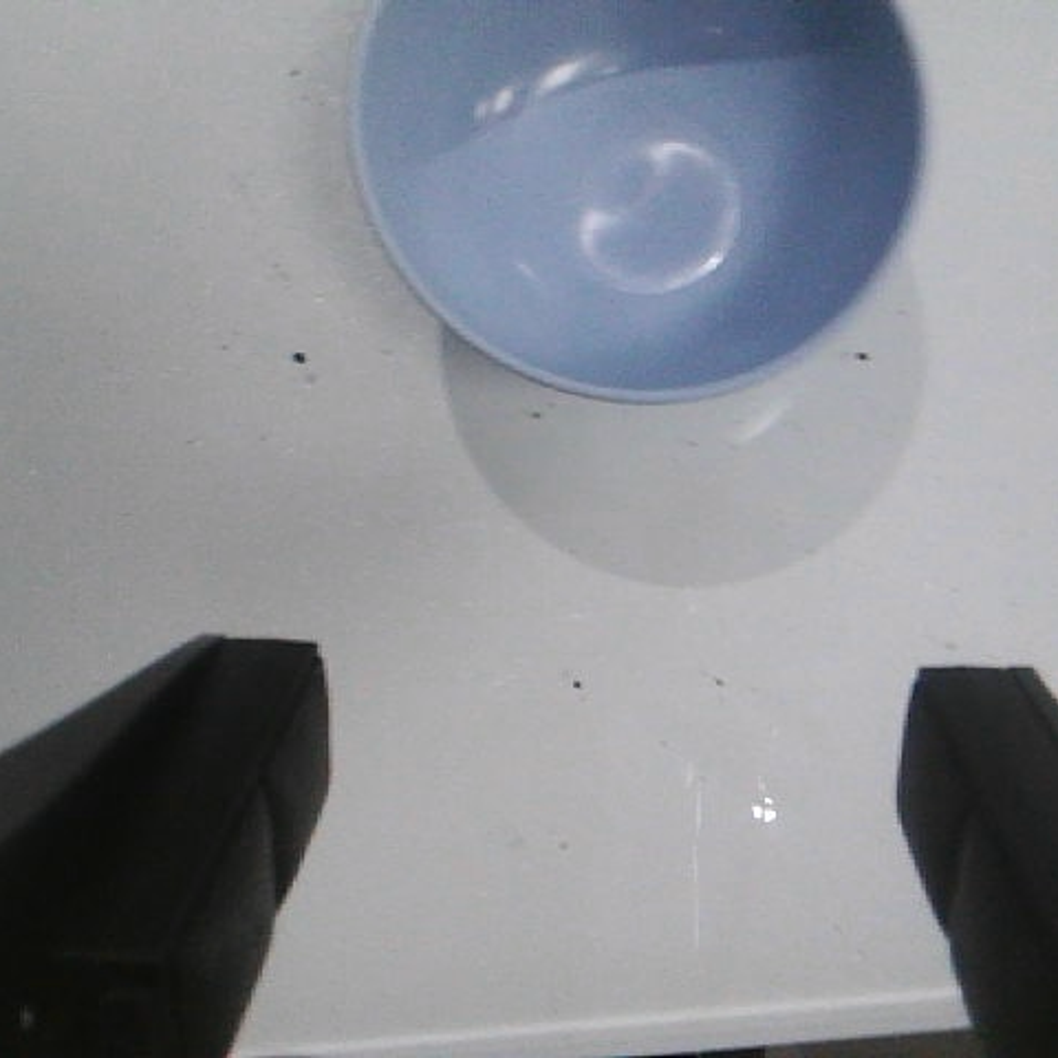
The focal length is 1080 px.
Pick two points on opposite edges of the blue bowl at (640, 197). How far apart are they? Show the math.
True span ≈ 12.6 cm
Edges: (366, 200), (907, 200)
Span in pixels = 907 - 366 = 541 px
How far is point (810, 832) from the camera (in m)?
0.288
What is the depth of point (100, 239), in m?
0.310
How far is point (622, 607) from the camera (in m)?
0.296
